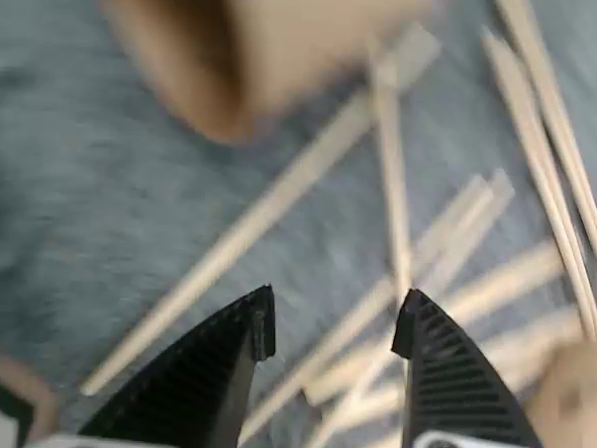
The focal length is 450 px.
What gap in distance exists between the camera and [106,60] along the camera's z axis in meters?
0.144

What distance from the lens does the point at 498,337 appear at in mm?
251

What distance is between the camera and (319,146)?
0.599 feet

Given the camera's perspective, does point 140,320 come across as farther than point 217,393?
Yes

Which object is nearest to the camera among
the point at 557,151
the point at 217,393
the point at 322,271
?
the point at 217,393

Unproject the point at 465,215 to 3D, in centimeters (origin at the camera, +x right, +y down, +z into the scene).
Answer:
(8.3, -0.4, 22.4)

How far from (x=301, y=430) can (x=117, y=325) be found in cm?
9.5

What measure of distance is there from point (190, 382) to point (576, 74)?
268 mm

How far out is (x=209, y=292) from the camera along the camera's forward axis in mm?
171

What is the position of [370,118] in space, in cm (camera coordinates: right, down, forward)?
(3.0, -4.4, 19.2)

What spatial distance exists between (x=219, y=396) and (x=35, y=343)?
86mm

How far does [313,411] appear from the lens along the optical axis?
0.664 ft

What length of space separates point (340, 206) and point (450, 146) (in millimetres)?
66

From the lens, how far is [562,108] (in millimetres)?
253

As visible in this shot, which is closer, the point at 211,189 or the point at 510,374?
the point at 211,189

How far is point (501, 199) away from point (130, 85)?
18.5 cm

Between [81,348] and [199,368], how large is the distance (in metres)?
0.075

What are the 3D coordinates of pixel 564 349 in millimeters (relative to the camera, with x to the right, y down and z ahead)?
(154, 72, 259)

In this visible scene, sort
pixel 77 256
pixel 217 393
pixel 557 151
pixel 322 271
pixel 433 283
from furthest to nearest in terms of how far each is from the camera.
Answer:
pixel 557 151
pixel 433 283
pixel 322 271
pixel 77 256
pixel 217 393

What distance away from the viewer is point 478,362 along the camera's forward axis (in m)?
0.099

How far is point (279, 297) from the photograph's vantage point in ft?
0.607

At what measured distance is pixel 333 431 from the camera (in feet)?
0.684

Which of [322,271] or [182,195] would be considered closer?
[182,195]
